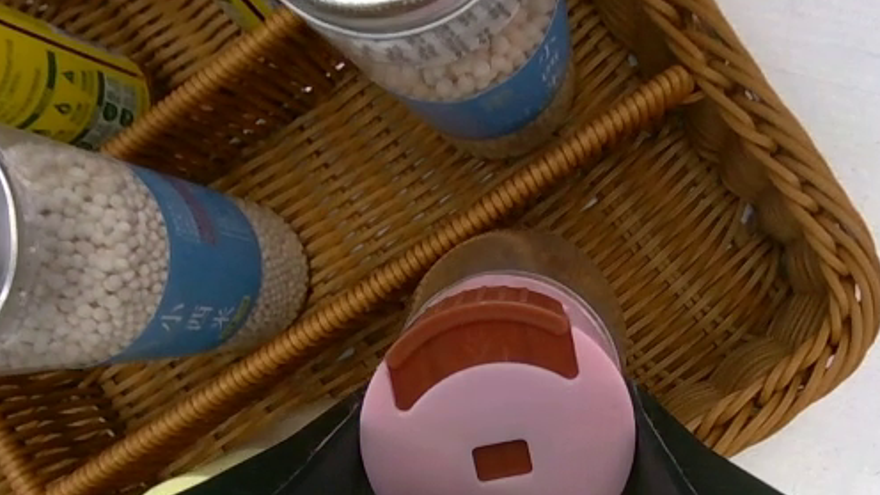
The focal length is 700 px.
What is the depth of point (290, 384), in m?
0.275
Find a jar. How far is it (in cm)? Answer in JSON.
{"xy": [102, 261], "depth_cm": 16.2}
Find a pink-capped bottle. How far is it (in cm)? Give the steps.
Location: (501, 430)
Edge pixels: (396, 343), (630, 460)
Span in the image = sqrt((630 - 396)**2 + (460 - 343)**2) = 262 px
True span ~ 4.4 cm
Distance from the camera = focal length * true span / span in the image = 700 * 4.4 / 262 = 11.8 cm
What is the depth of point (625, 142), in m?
0.259
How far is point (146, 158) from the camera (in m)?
0.237
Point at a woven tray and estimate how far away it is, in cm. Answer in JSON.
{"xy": [685, 180], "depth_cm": 25.5}
